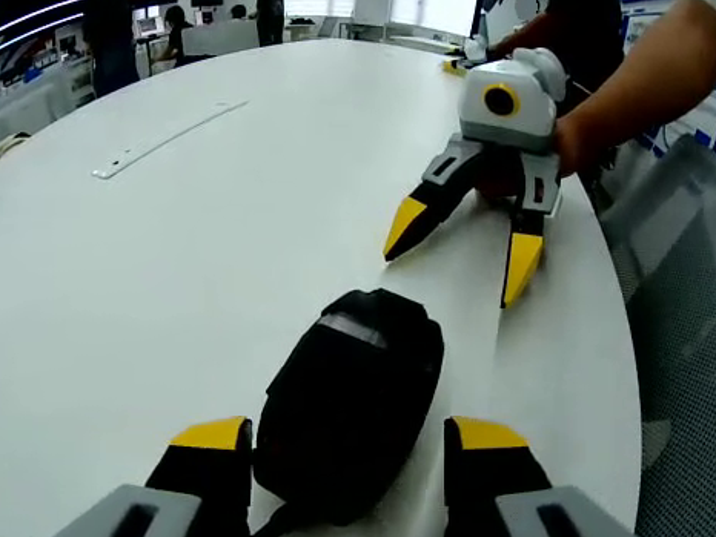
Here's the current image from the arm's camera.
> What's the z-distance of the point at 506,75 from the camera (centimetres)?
17.9 cm.
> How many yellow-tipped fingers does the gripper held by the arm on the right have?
The gripper on the right has two yellow-tipped fingers.
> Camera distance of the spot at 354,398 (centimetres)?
8.1 cm.
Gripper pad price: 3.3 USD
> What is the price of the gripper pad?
The gripper pad costs 3.3 USD.
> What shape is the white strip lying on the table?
Long, thin and straight
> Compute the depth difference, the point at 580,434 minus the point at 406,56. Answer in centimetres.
-103.6 cm.
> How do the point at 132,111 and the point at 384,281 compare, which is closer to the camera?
The point at 384,281.
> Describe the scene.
A black object sits on a large white table between the yellow-tipped fingers of a gripper. At the right, a person's arm reaches in with another gripper that has yellow tips. People and what looks like an office are visible in the background.
